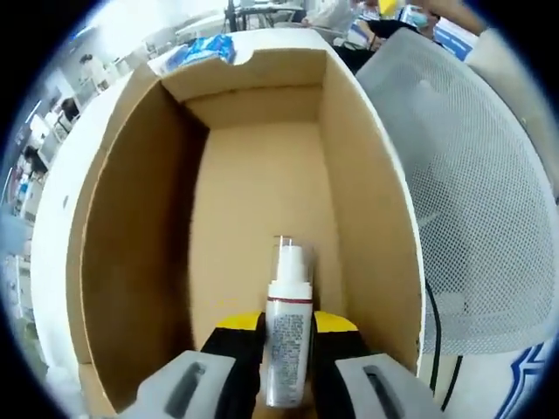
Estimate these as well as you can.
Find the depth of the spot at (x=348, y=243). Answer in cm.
12.2 centimetres
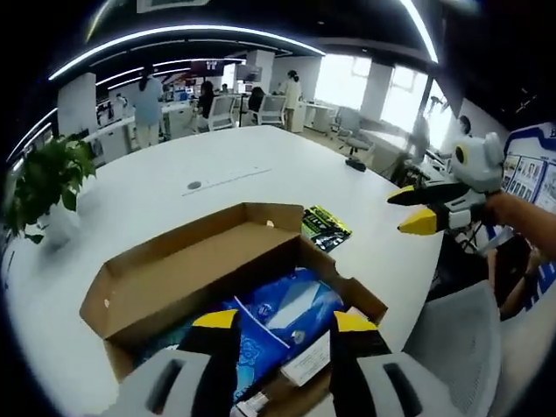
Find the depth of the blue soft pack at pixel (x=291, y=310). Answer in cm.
19.4 centimetres
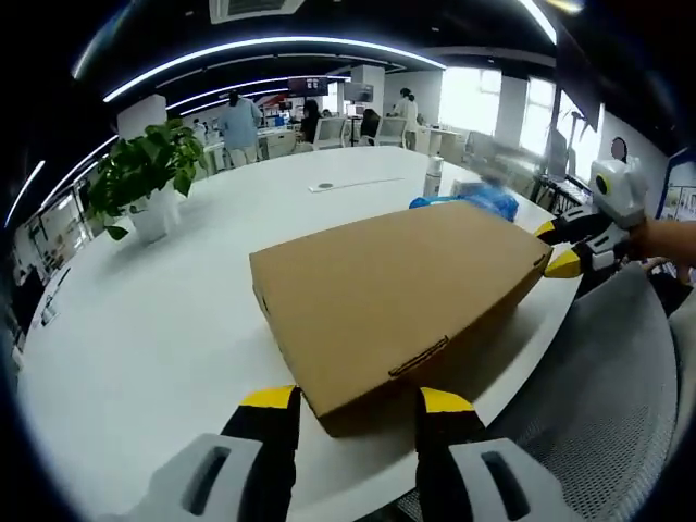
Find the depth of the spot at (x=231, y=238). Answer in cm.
38.4 centimetres
